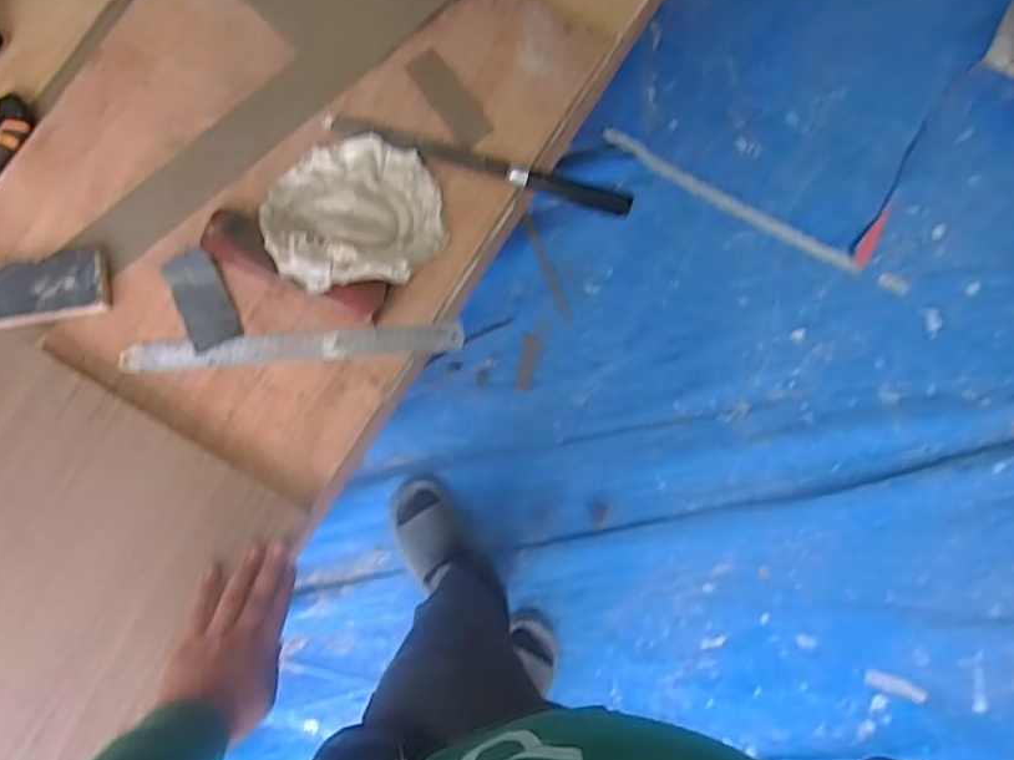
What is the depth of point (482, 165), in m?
0.717
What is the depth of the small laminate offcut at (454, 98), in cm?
75.0
